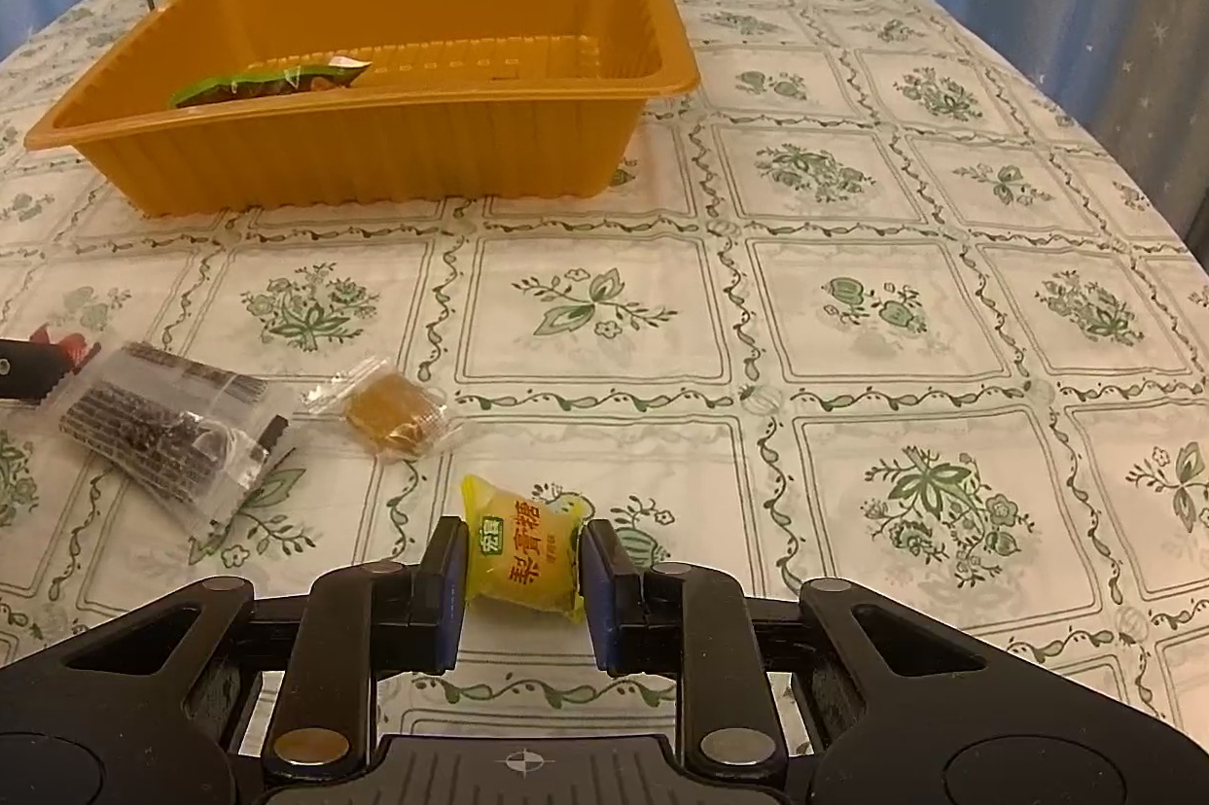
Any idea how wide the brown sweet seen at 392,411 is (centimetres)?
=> about 2.5 cm
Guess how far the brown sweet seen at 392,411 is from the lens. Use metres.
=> about 0.198 m
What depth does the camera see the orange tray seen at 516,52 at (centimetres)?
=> about 37.9 cm
